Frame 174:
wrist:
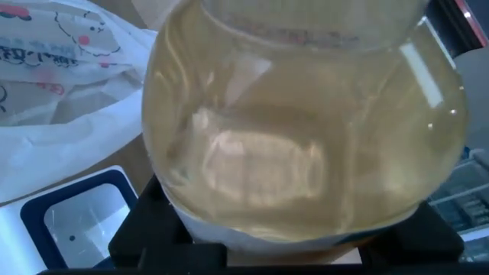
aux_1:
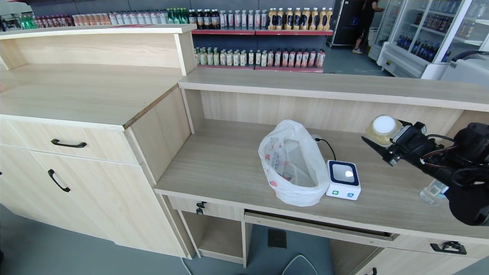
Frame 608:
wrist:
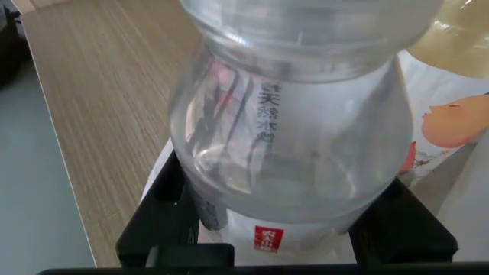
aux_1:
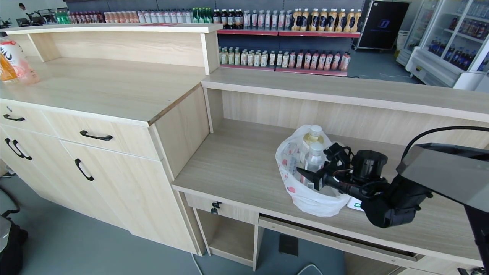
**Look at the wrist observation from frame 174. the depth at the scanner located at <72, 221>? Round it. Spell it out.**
twenty-two centimetres

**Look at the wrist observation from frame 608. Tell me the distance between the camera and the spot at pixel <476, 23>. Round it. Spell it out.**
eleven centimetres

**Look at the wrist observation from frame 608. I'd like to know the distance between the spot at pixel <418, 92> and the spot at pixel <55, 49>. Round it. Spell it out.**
forty-one centimetres

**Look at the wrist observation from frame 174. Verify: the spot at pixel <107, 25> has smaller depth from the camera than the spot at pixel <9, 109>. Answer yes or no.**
no

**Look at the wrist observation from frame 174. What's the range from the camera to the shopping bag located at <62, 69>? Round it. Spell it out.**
thirty-three centimetres

